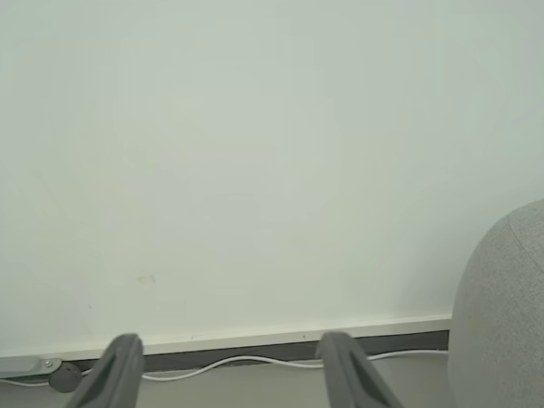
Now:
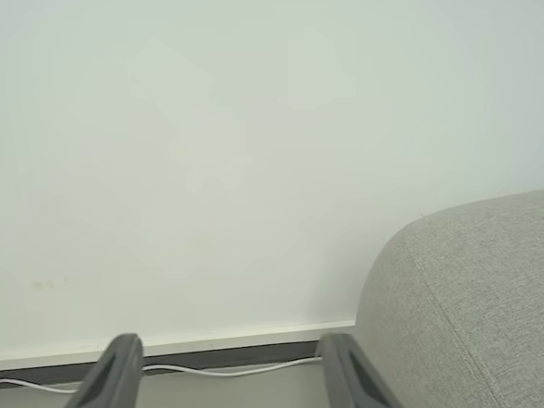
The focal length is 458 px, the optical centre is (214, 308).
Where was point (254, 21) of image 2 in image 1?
[355, 25]
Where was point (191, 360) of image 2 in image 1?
[282, 351]
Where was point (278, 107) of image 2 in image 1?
[374, 105]
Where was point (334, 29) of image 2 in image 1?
[433, 27]
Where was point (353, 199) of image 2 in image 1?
[448, 192]
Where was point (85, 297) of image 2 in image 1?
[181, 290]
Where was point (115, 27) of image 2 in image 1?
[223, 37]
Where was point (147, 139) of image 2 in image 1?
[248, 139]
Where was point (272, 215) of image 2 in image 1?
[365, 209]
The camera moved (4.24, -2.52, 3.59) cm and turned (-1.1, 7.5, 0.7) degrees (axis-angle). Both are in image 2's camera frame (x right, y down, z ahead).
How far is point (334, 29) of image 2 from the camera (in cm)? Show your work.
Same point in image 1: (433, 27)
Lens distortion: too large to triangulate
Depth by eye ≈ 45.8 cm
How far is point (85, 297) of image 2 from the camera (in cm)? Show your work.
Same point in image 1: (181, 290)
Lens distortion: small
Without the rotation = (181, 290) rotated by (1.1, -7.5, -0.7) degrees = (119, 282)
Shift in x = 119 - 85 = 34 px
Pixels from centre = 119 - 214 = -95 px
Depth = (focal length · move right - pixels from centre · move ahead) / shift = (458 · 4.24 - (-95) · 3.59) / 34 = (1941.92 - (-341.05)) / 34 = 2282.97 / 34 = 67.1 cm
